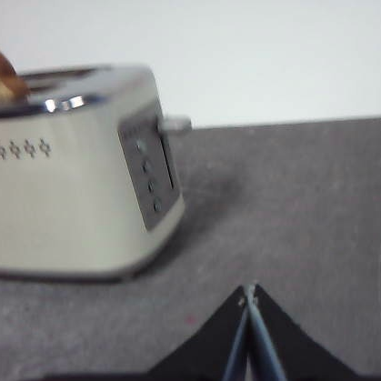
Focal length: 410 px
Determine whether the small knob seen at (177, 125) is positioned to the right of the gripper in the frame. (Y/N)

N

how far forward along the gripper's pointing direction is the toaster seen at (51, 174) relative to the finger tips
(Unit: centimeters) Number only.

22.0

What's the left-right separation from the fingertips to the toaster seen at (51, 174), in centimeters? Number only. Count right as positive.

-16.1

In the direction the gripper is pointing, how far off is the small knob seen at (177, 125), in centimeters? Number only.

29.1

